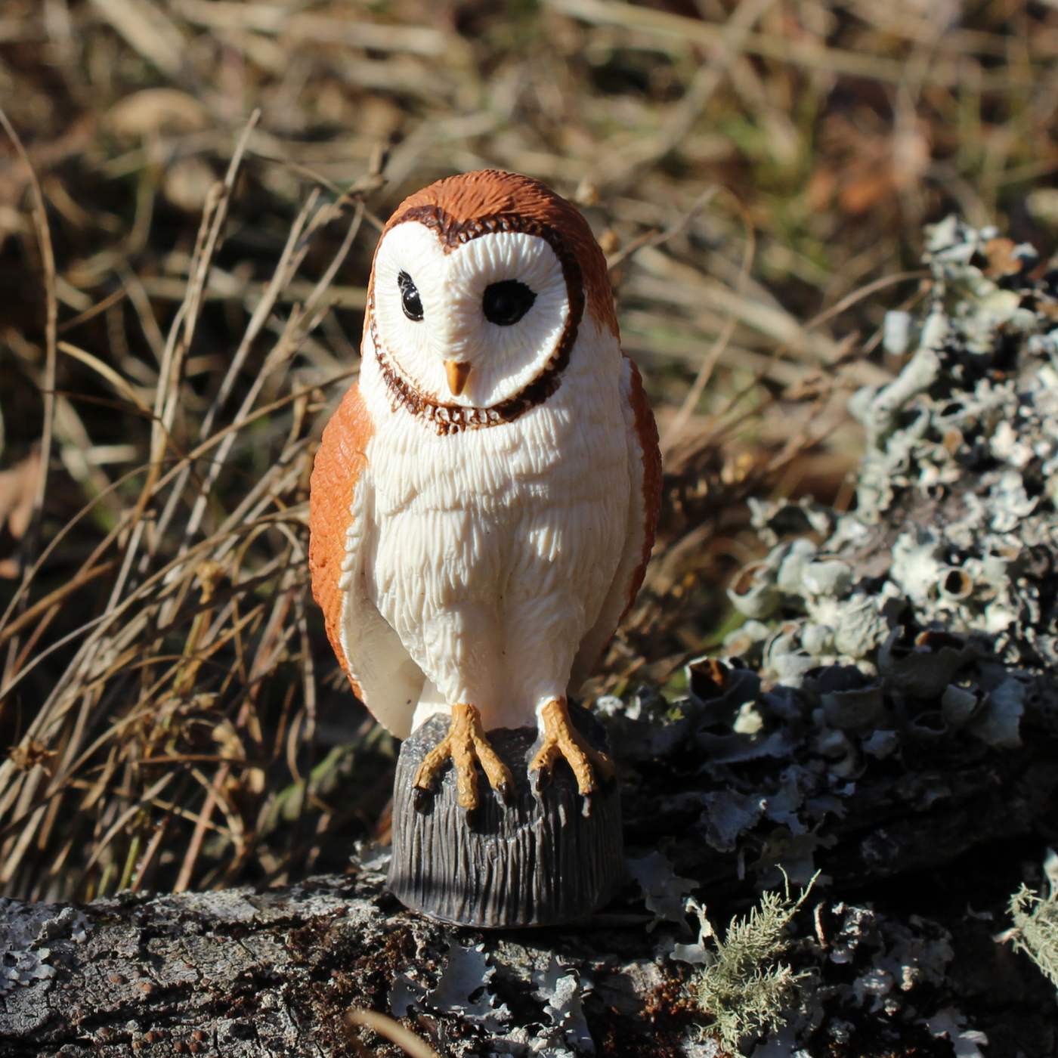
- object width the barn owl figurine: 0.04 m.
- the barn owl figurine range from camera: 0.19 m.
